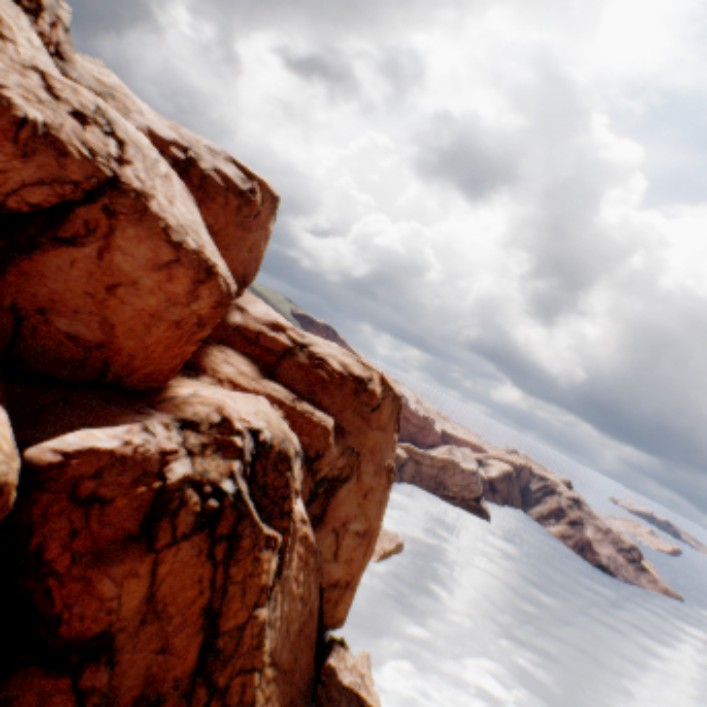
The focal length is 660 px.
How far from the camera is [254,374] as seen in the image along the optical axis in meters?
49.8

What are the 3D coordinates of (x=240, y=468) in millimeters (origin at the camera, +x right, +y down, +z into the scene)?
(-4997, 5197, 33303)

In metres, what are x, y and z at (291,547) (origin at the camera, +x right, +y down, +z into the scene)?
(-3.28, 11.42, 42.86)

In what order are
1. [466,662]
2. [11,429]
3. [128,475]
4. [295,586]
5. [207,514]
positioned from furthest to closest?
[466,662] → [295,586] → [207,514] → [128,475] → [11,429]

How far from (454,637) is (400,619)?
5.97 meters

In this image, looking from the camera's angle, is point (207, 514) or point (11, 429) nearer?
point (11, 429)

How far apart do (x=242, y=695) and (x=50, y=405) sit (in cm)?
1680

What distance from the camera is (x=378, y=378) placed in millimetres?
56899

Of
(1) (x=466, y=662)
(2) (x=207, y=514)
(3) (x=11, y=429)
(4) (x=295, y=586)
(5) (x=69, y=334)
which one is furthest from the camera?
(1) (x=466, y=662)

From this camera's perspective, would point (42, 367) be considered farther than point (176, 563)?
Yes

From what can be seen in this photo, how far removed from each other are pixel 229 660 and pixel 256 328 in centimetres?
2374

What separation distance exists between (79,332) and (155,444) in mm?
7142

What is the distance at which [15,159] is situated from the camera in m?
29.4

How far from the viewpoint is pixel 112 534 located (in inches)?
1125

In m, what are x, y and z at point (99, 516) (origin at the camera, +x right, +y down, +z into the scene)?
(-9.37, 5.98, 28.17)

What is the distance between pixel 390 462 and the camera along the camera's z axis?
59346 mm

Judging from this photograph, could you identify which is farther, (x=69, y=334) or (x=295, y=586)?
(x=295, y=586)

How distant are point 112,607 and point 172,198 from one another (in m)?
19.4

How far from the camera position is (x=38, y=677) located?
2696 centimetres

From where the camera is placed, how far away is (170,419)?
107ft

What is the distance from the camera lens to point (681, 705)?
75966 mm

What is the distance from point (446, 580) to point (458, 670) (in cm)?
2193

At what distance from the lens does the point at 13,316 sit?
3210 centimetres
